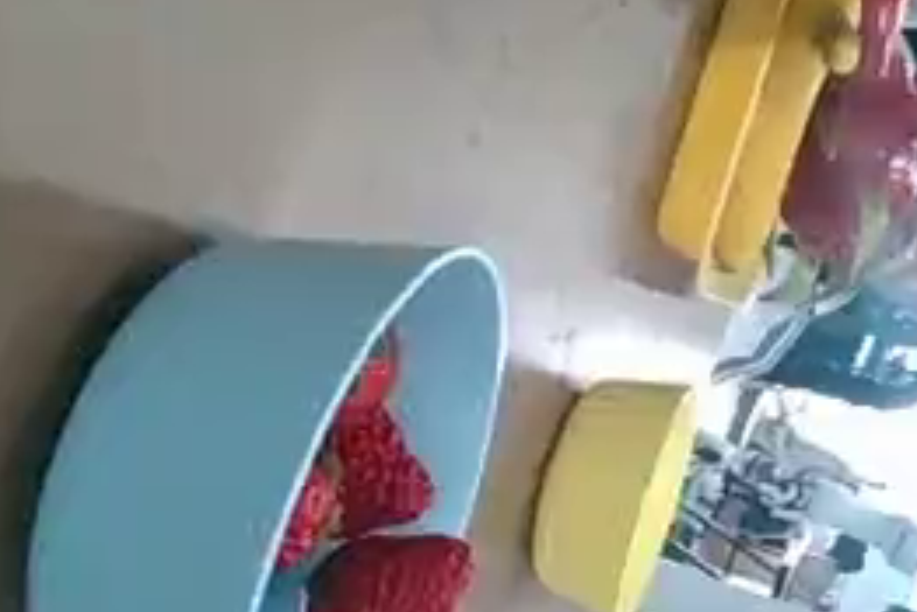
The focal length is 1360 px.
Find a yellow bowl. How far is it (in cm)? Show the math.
Position in the image: (624, 445)
Endpoints: (580, 604), (639, 381)
Size in the image = √((639 - 580)² + (604 - 381)²) = 231 px
Actual size ≈ 10.2 cm
Distance = focal length × actual size / size in the image = 1360 × 10.2 / 231 = 60.1 cm
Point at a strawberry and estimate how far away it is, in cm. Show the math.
Position in the image: (383, 480)
Endpoints: (368, 409), (392, 526)
Size in the image = √((392 - 368)² + (526 - 409)²) = 119 px
Actual size ≈ 2.5 cm
Distance = focal length × actual size / size in the image = 1360 × 2.5 / 119 = 28.6 cm
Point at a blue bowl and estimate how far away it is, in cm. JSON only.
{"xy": [204, 410], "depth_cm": 20.5}
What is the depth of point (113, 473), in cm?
20.7
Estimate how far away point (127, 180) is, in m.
0.22
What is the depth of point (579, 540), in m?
0.58
